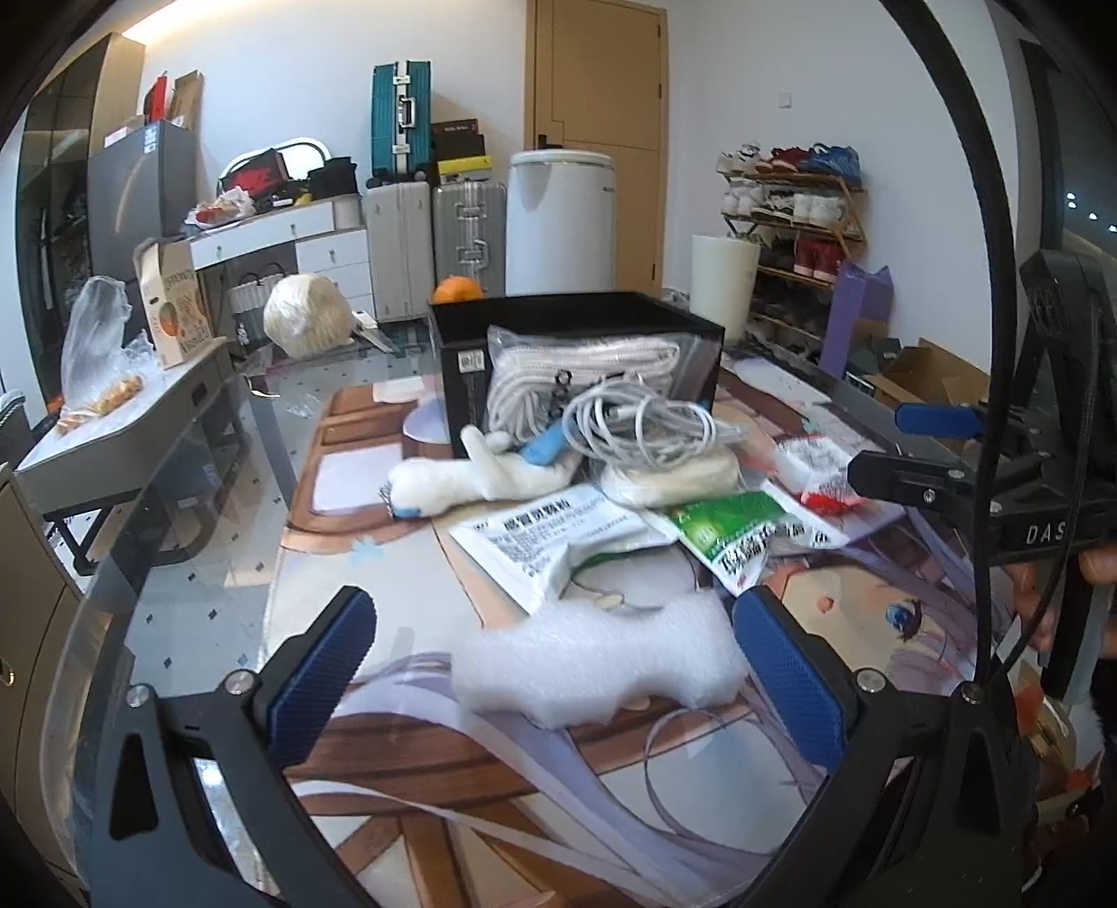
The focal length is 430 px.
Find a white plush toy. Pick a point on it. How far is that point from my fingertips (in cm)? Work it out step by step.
Where the fingertips would meet: pixel (555, 576), depth: about 13.1 cm
White plush toy: pixel (420, 487), depth: about 19.6 cm
Forward = object depth - fingertip depth = 19.6 - 13.1 = 6.5 cm
Right of the fingertips: about -6.4 cm
Down from the fingertips: about -2.4 cm
Straight-line distance = sqrt(forward^2 + right^2 + down^2) = sqrt(6.5^2 + (-6.4)^2 + (-2.4)^2) = 9.4 cm
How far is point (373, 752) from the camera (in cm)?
10.6
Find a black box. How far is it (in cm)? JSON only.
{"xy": [459, 326], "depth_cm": 30.6}
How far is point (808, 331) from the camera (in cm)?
144.7
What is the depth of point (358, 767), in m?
0.100
